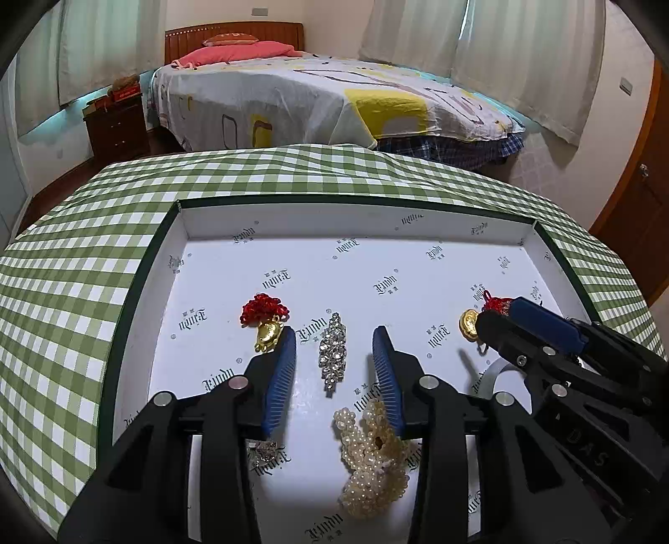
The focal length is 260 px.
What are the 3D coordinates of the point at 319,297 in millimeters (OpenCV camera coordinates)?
(-9, 17, 156)

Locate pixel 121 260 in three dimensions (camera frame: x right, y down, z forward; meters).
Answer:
(-0.171, -0.008, 0.154)

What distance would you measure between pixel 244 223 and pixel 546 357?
0.194 meters

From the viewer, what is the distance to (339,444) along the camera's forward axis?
0.102m

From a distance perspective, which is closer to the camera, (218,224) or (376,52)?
(218,224)

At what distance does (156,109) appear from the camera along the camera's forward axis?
4.311 feet

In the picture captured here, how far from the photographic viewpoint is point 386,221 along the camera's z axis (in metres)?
0.191

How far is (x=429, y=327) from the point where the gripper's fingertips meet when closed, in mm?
62

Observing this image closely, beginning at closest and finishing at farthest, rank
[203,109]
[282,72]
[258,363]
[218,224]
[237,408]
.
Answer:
[237,408]
[258,363]
[218,224]
[282,72]
[203,109]

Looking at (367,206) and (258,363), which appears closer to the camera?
(258,363)

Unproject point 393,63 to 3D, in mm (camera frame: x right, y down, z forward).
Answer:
(415, -1470, 1366)

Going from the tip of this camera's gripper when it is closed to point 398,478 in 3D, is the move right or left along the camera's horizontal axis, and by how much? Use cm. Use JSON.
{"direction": "right", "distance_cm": 2.8}

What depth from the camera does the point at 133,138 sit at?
47.88 inches

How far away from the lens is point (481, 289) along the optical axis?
177 millimetres

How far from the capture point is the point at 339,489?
8.6 centimetres

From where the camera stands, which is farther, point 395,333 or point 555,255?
point 555,255

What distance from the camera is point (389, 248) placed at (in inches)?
7.56

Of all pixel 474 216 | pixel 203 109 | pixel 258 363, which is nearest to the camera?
pixel 258 363

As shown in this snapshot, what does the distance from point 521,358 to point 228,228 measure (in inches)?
7.76

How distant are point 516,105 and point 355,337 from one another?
5.280ft

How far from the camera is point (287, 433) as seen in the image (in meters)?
0.103

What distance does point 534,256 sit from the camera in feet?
0.684

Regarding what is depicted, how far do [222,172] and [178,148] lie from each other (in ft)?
5.234

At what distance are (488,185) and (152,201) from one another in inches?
19.04

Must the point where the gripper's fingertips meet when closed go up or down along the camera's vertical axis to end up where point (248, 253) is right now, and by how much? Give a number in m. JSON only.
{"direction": "up", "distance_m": 0.046}

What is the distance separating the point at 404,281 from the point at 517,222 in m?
0.147

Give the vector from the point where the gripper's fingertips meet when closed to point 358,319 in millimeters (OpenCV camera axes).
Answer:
(14, -6, 19)
